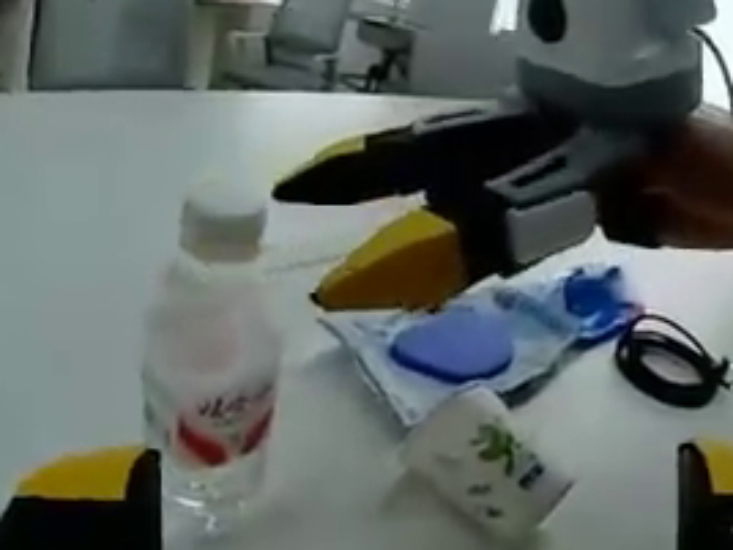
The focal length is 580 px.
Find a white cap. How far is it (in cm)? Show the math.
Location: (222, 220)
Endpoints: (224, 181), (224, 261)
Apparent span = 261 - 181 = 80 px
Physical span ≈ 2.9 cm
Distance = focal length * physical span / apparent span = 580 * 2.9 / 80 = 21.0 cm
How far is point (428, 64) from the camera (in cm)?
333.5
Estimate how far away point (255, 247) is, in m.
0.207
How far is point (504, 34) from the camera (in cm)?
297.6
